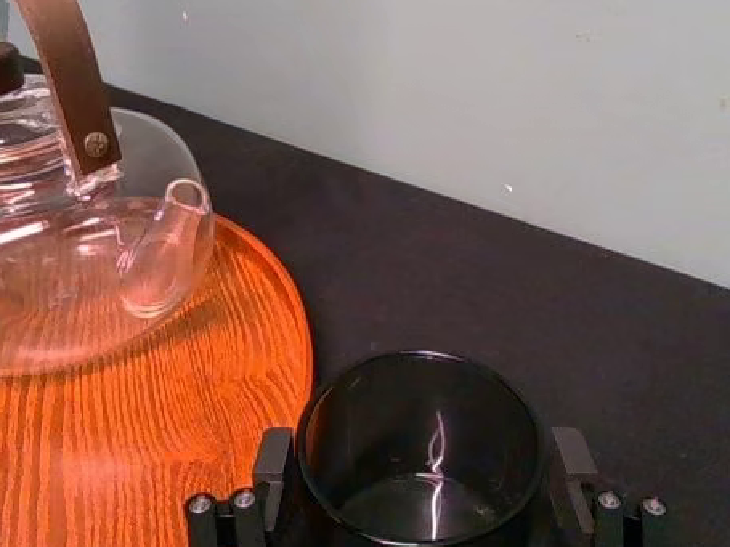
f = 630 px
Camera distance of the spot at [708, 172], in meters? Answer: 0.297
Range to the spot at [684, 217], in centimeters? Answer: 31.5
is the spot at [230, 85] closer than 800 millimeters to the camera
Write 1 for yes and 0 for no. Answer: 1
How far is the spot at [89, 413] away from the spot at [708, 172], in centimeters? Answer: 30.0
